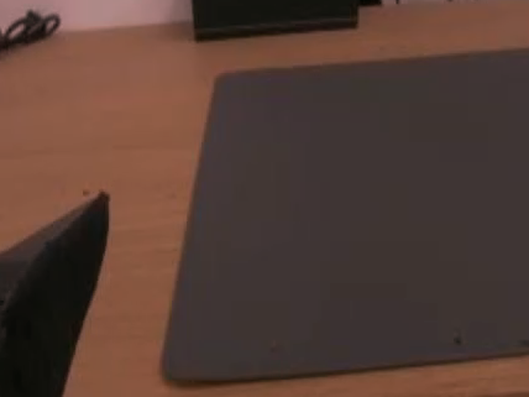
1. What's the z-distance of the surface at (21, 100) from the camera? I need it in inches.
About 23.5 inches
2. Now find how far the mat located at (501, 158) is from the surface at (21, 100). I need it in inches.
About 17.6 inches
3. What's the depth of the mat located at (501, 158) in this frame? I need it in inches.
About 15.5 inches
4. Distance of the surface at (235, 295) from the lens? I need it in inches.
About 11.7 inches
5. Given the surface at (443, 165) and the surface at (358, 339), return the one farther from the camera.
The surface at (443, 165)
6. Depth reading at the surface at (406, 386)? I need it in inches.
About 9.5 inches
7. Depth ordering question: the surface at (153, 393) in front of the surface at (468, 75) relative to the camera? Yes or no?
Yes
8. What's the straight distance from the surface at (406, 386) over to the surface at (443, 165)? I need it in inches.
About 7.0 inches
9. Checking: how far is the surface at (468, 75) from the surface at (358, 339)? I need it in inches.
About 13.3 inches
